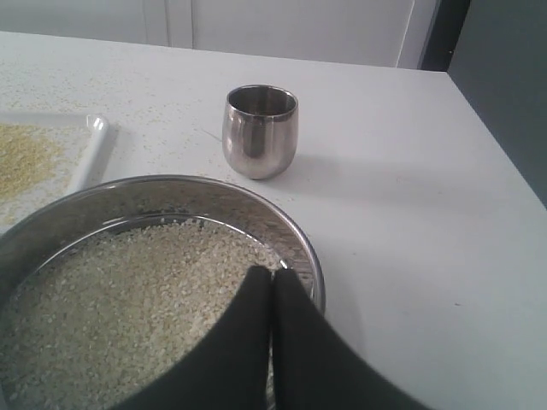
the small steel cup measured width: 7.0 cm
